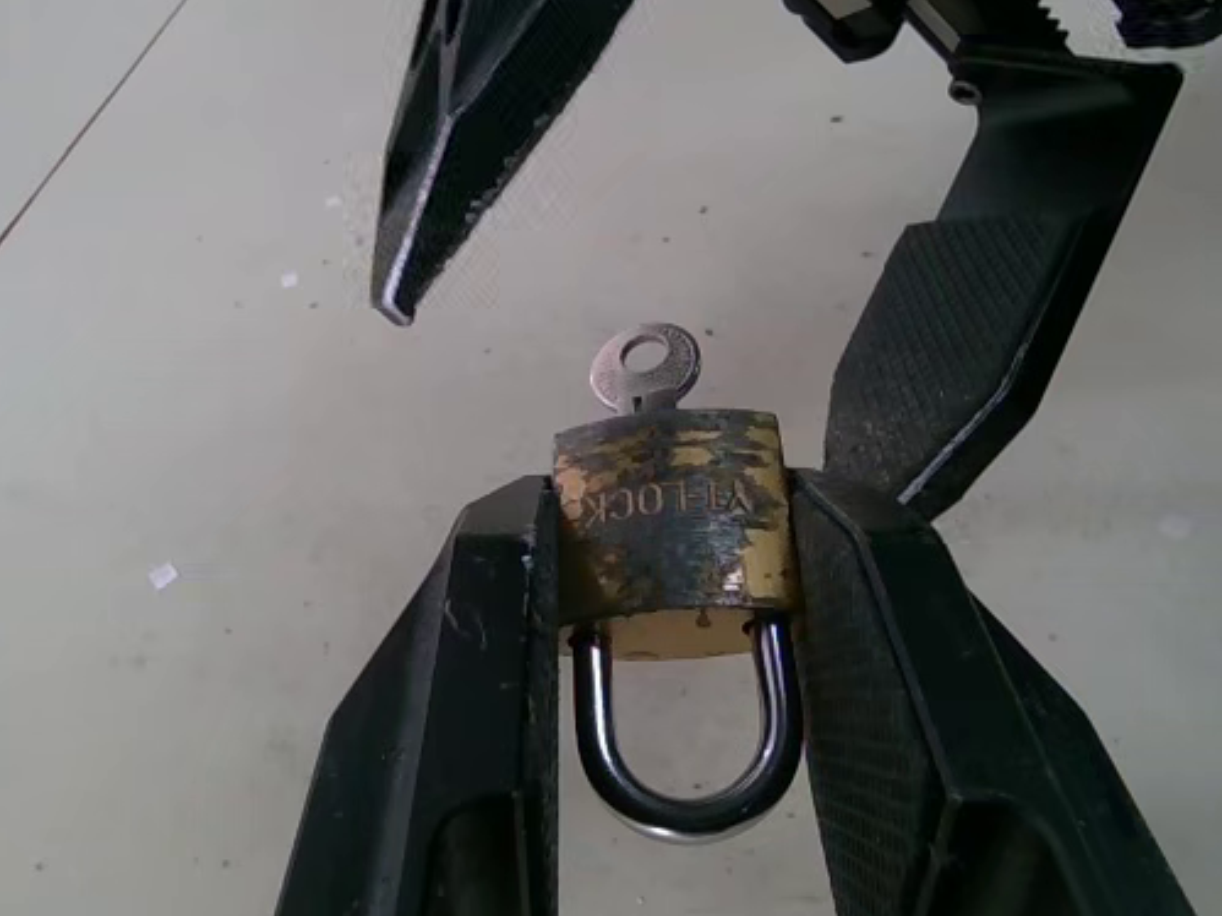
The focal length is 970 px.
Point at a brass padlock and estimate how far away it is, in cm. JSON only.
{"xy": [679, 549], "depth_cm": 8.9}
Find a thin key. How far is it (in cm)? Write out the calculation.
Position in the image: (630, 388)
Endpoints: (591, 368), (699, 368)
Size in the image = 699 - 591 = 108 px
Actual size: about 1.2 cm
Distance = focal length * actual size / size in the image = 970 * 1.2 / 108 = 10.8 cm
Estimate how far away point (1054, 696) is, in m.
0.065
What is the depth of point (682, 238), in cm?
24.5
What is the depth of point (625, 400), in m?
0.104
